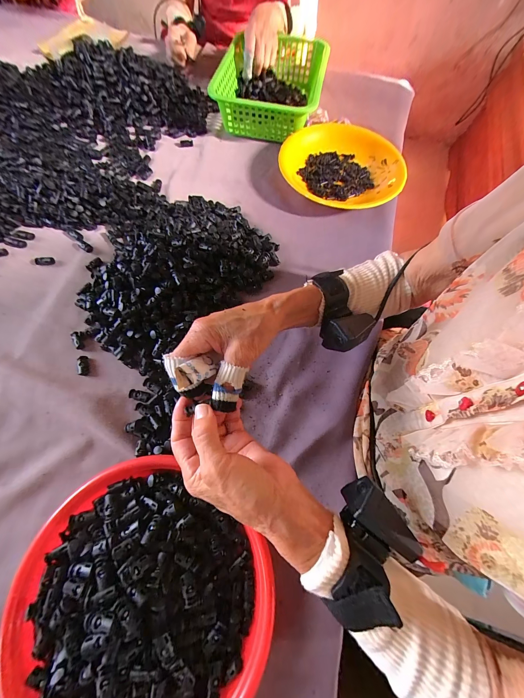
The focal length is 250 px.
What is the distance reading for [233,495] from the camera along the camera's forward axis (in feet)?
0.605

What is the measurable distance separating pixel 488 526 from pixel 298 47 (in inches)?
38.49

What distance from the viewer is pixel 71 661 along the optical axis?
0.232 meters

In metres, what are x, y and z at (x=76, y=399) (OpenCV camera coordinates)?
(-0.247, 0.068, 0.336)

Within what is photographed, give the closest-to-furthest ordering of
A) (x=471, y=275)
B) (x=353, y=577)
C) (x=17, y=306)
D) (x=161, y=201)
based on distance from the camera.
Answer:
(x=353, y=577), (x=471, y=275), (x=17, y=306), (x=161, y=201)

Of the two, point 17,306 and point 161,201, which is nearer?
point 17,306

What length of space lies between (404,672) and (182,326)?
38.9 cm

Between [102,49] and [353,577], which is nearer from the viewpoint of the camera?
[353,577]

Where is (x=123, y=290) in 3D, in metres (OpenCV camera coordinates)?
(-0.204, -0.086, 0.373)

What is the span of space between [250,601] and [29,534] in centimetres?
26.1

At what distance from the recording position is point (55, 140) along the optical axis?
1.744ft

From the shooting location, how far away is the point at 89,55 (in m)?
0.555

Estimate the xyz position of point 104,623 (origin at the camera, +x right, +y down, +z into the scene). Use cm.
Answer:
(-13.9, 24.4, 22.4)

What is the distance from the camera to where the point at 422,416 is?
0.251m

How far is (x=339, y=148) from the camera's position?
1.829ft

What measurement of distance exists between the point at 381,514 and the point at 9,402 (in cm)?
45.7

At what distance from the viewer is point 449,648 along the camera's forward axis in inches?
7.00

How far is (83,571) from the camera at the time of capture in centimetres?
25.2

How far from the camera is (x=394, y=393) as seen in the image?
0.922ft

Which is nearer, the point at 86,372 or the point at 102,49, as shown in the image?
the point at 86,372

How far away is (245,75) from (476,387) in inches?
31.64

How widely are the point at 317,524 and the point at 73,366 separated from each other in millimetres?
370

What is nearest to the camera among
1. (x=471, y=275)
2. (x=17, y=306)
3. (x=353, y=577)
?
(x=353, y=577)
